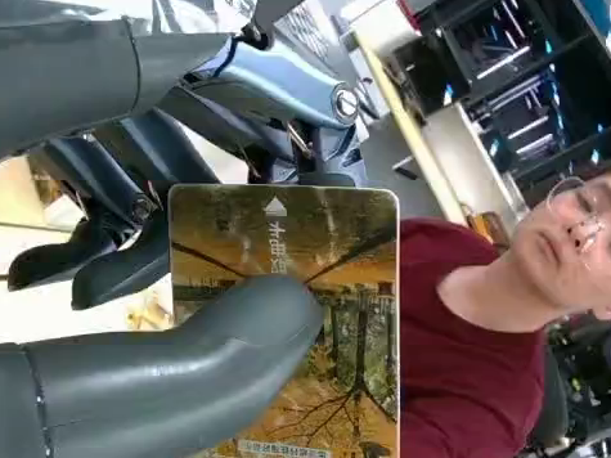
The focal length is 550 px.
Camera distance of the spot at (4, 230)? 44.1 cm
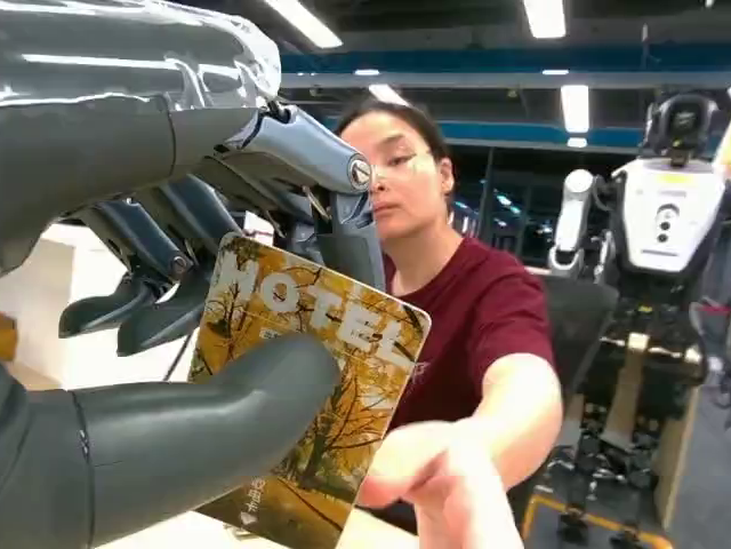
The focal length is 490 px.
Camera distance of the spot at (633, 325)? 176.2 cm
